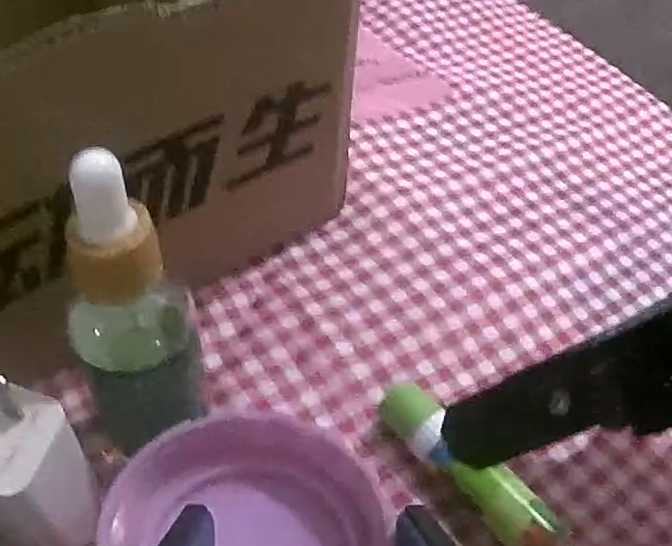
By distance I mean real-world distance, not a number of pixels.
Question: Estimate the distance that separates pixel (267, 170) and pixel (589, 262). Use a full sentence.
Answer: The actual distance between pixel (267, 170) and pixel (589, 262) is close to 12.8cm.

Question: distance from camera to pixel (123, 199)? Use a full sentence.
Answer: The depth of pixel (123, 199) is 14.6cm.

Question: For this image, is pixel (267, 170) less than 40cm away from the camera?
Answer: Yes.

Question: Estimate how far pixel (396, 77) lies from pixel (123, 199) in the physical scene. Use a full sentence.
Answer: The segment joining pixel (123, 199) and pixel (396, 77) has a length of 22.9cm.

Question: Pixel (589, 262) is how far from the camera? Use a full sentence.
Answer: The z-distance from the camera to pixel (589, 262) is 26.7cm.

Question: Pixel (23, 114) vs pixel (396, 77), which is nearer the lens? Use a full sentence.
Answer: In the comparison between pixel (23, 114) and pixel (396, 77), the closer to the camera is pixel (23, 114).

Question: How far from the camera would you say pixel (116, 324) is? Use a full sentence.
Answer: The z-distance from the camera to pixel (116, 324) is 15.9cm.

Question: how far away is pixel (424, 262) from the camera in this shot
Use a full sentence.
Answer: The estimated depth of pixel (424, 262) from the camera is 25.8cm.

